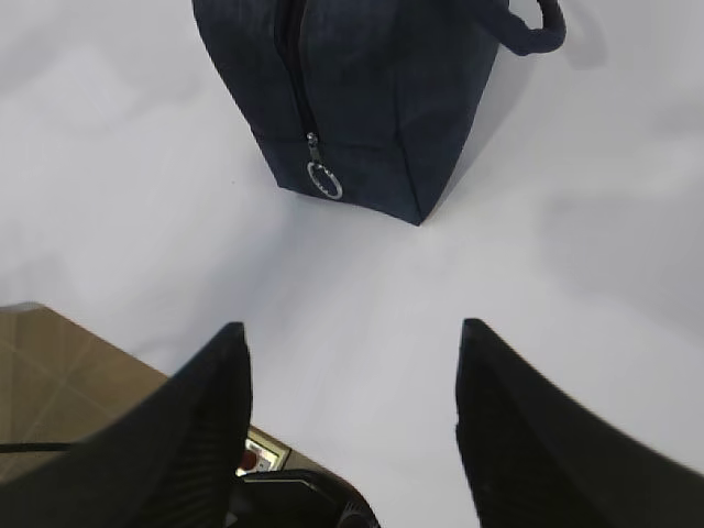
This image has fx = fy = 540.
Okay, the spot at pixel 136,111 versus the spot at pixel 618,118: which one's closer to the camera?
the spot at pixel 618,118

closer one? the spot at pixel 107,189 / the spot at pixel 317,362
the spot at pixel 317,362

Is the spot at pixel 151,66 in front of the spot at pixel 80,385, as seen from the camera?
yes

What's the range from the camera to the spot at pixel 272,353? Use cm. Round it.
38 cm

